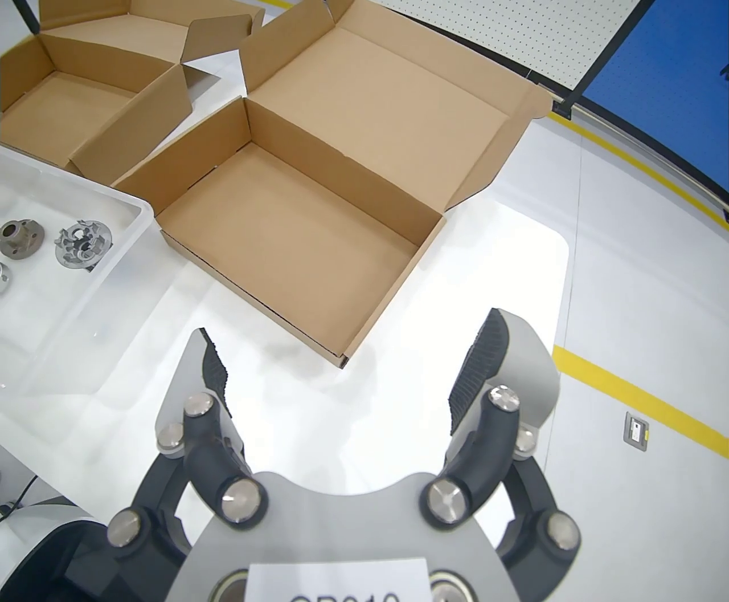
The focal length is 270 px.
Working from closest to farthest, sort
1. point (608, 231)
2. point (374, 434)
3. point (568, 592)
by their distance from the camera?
point (374, 434) → point (568, 592) → point (608, 231)

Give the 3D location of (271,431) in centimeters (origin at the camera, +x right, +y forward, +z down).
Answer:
(-8.7, 27.4, 12.9)

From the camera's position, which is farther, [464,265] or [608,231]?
[608,231]

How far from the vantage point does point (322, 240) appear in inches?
13.94

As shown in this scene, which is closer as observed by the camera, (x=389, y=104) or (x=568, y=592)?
(x=389, y=104)

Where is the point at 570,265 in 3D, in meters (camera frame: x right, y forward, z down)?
(0.895, 1.112, -0.155)

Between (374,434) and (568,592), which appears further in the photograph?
(568,592)

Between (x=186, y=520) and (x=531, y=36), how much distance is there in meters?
1.995

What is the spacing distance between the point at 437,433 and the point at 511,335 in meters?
0.245

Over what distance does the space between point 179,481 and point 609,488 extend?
139.6 centimetres

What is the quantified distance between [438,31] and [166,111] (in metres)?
1.701

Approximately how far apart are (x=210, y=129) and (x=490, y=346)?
1.338 feet

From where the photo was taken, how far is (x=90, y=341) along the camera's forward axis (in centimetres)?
23.7

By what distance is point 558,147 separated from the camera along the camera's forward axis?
4.268ft

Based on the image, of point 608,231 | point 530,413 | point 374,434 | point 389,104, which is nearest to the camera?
point 530,413

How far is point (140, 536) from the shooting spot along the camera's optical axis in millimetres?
61

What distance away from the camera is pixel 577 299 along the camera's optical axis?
106.9 cm

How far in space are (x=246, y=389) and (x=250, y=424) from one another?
0.113ft

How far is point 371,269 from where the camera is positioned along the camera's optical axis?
0.346 meters

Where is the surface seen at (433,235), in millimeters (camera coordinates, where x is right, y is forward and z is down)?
(82, 299, -72)

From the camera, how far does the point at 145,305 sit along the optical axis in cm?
29.3

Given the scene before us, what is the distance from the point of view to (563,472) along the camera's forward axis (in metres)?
0.905

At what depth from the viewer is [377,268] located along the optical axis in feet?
1.141
